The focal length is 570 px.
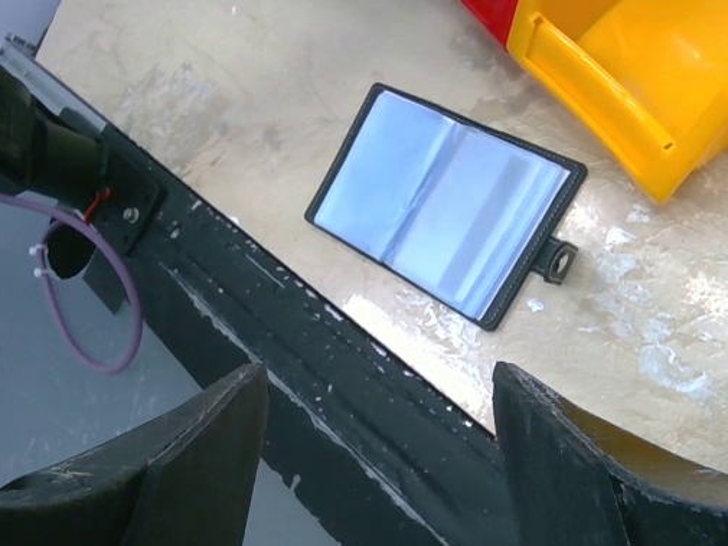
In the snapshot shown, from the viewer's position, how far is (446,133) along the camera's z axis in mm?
343

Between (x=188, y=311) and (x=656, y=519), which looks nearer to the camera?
(x=656, y=519)

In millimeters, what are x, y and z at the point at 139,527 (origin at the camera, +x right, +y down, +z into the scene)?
(-29, 33, 72)

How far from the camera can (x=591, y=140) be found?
304 mm

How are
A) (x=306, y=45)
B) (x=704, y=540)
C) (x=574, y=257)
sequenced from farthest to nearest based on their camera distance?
(x=306, y=45), (x=574, y=257), (x=704, y=540)

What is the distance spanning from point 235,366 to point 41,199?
1.107 ft

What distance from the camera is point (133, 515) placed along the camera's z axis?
7.1cm

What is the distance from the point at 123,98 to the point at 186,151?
121 mm

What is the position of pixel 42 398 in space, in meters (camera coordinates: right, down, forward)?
(-0.301, 0.118, 0.529)

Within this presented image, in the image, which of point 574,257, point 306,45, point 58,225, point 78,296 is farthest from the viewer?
point 58,225

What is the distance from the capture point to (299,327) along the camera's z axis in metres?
0.39

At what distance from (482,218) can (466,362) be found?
8.2 centimetres

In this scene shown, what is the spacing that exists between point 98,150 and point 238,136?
0.487 feet

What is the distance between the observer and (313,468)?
35.5 cm

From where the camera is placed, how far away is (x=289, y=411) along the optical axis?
372mm

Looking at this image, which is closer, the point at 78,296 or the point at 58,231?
the point at 78,296

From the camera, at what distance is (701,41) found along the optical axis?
0.919 feet

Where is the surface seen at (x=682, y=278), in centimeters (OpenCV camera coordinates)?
(15.4, 0.3, 26.7)

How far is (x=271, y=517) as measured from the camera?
1.194 feet

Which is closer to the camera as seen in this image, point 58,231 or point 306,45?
point 306,45

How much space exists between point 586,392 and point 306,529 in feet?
0.63

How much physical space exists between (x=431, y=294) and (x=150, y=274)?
0.854ft

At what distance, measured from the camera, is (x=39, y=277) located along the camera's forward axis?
0.57m
